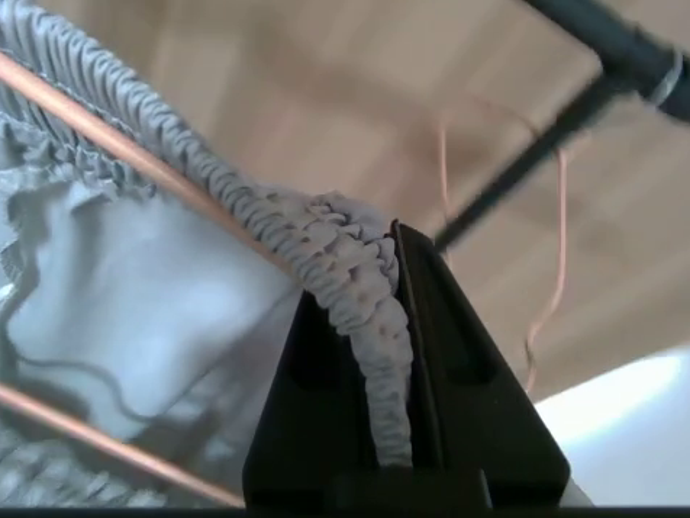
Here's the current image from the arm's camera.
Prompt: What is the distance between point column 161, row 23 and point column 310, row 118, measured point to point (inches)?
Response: 8.4 inches

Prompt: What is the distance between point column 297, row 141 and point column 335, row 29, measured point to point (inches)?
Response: 7.0 inches

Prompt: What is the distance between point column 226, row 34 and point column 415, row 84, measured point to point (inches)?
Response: 9.3 inches

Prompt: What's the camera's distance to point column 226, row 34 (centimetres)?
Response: 55.6 centimetres

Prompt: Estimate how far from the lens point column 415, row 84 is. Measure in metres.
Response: 0.593 metres

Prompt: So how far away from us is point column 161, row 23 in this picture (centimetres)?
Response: 54.2 centimetres

